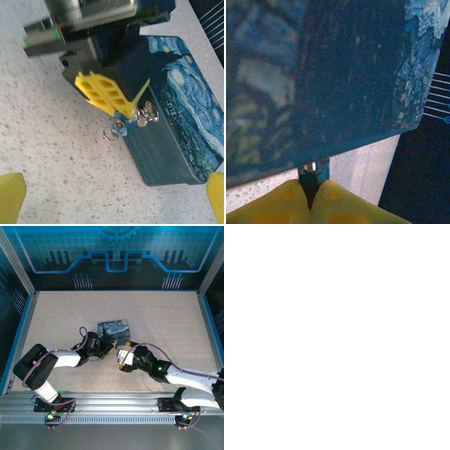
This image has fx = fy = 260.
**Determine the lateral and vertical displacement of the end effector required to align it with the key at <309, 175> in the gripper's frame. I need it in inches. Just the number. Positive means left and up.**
0.0, 0.5

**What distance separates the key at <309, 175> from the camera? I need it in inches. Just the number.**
3.4

